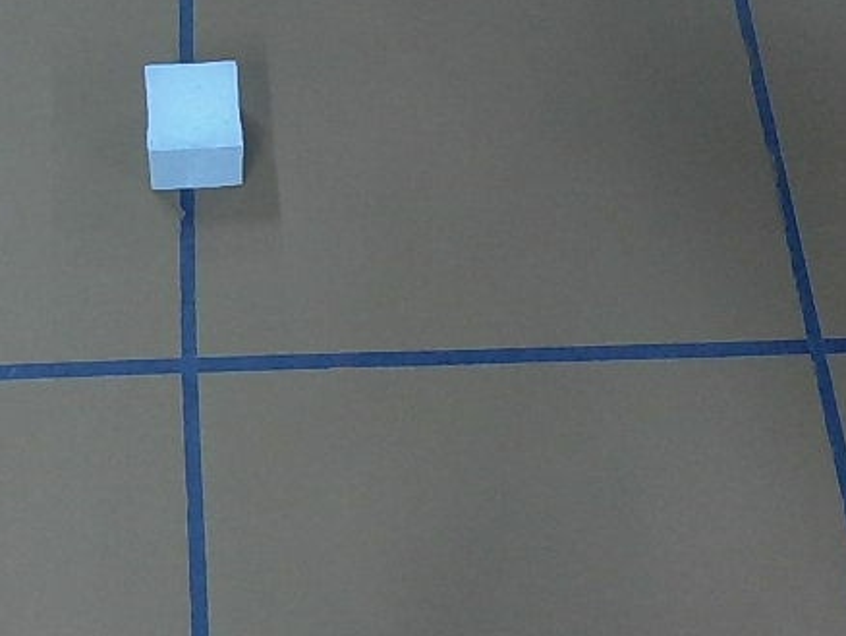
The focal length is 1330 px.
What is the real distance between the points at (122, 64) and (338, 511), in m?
0.337
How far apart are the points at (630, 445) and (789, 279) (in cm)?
16.3
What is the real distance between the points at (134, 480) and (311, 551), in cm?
11.5
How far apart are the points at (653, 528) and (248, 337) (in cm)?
27.4
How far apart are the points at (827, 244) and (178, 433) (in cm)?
44.7
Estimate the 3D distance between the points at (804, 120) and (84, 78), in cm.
50.0
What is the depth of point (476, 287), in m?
0.865
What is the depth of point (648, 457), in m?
0.822
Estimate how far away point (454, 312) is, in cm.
85.6
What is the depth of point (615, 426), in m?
0.833
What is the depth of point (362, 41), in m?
0.936
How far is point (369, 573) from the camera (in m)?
0.787
